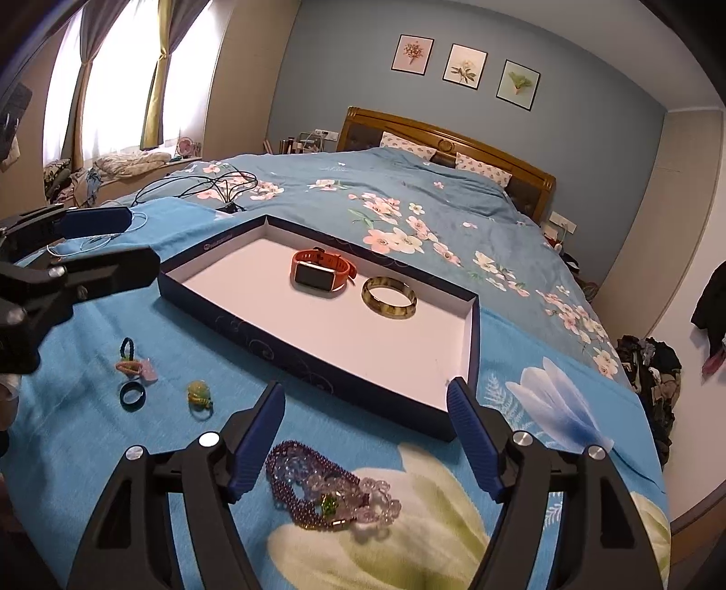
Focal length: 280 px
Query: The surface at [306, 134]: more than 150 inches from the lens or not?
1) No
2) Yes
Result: 1
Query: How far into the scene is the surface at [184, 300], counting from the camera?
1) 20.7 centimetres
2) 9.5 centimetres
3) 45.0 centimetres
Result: 1
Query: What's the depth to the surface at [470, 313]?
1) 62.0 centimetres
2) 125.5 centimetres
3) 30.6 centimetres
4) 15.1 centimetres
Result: 3
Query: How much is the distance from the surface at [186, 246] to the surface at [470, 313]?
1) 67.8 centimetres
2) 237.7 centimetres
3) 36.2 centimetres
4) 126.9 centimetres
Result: 3
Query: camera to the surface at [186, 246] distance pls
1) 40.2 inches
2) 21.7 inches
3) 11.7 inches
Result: 3
